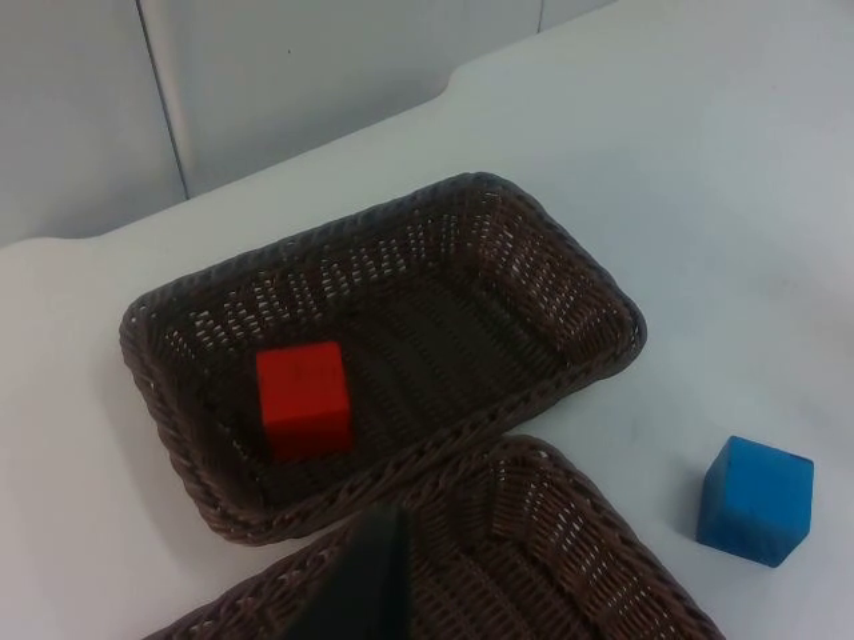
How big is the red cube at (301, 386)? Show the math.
Actual span ≈ 6.7 cm
Endpoints: (296, 347), (312, 456)
Apparent span = sqrt((312 - 296)^2 + (456 - 347)^2) = 110 px
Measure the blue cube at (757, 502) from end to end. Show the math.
Actual span ≈ 6.4 cm
Endpoints: (704, 484), (810, 520)
Apparent span = sqrt((810 - 704)^2 + (520 - 484)^2) = 112 px
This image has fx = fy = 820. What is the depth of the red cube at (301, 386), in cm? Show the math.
Depth = focal length * actual span / apparent span = 820 * 6.7 / 110 = 49.9 cm
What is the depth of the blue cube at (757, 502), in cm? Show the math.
Depth = focal length * actual span / apparent span = 820 * 6.4 / 112 = 46.9 cm
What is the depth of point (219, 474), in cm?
44.7
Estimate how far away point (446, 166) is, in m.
0.705
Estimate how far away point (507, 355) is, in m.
0.562
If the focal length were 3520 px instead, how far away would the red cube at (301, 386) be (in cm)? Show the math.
Depth = focal length * actual span / apparent span = 3520 * 6.7 / 110 = 214.4 cm
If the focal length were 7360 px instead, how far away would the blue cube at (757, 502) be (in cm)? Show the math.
Depth = focal length * actual span / apparent span = 7360 * 6.4 / 112 = 420.6 cm
